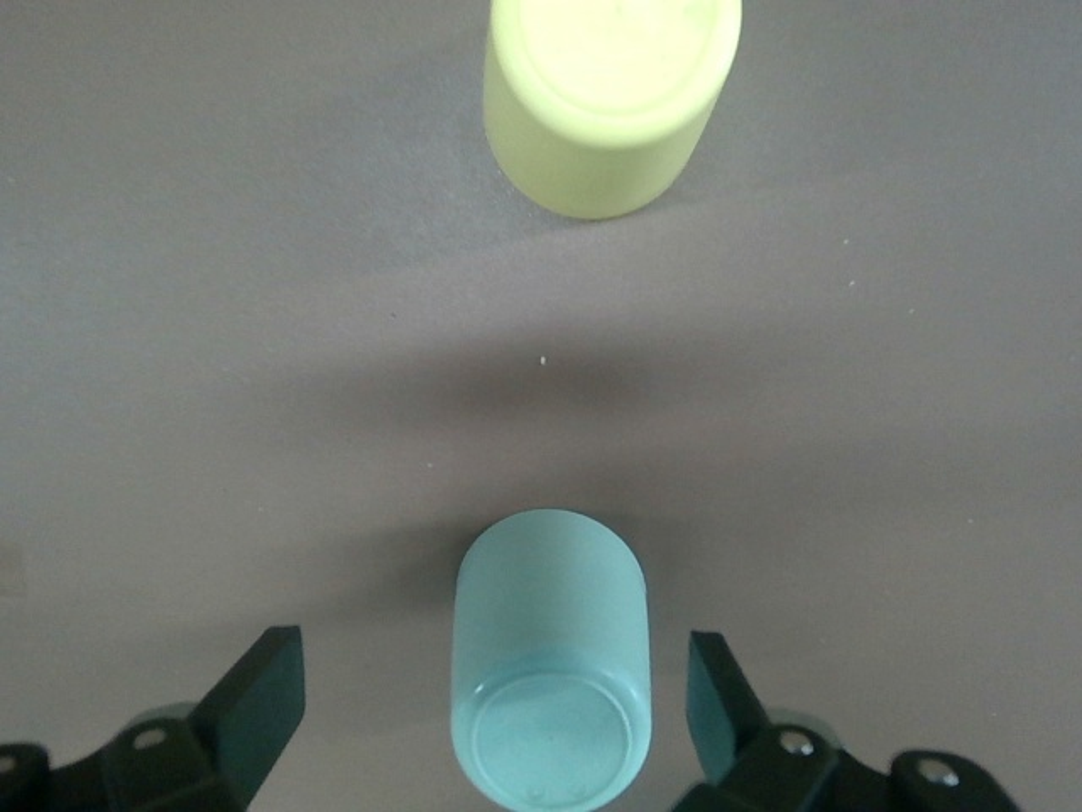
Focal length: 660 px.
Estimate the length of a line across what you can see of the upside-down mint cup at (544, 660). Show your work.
True size: about 6.0 cm
Edges: (452, 660), (650, 660)
Size in pixels = 650 - 452 = 198 px
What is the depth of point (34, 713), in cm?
26.9
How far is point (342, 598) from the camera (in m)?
0.259
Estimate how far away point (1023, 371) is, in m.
0.240
